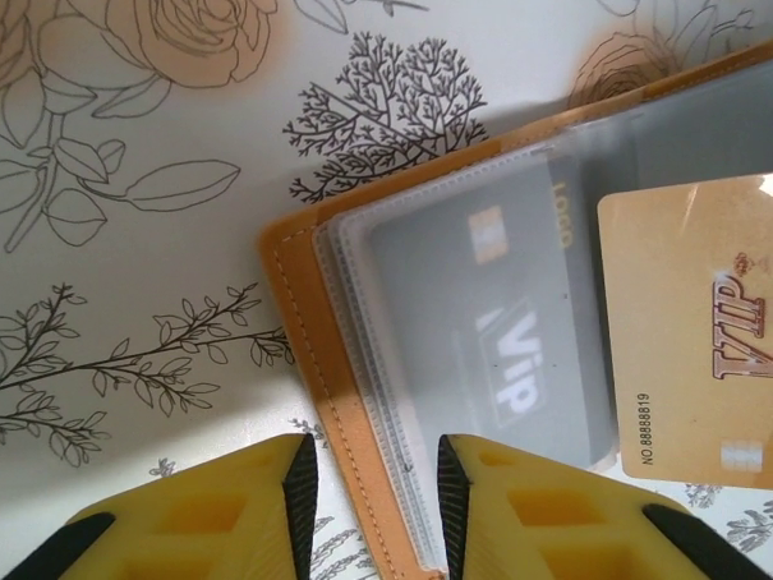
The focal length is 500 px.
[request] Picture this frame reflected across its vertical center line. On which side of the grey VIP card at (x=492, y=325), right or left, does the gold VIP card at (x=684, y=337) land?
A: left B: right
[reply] A
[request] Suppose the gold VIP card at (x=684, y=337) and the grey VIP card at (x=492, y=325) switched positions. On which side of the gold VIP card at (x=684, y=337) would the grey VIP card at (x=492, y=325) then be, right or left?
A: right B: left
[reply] A
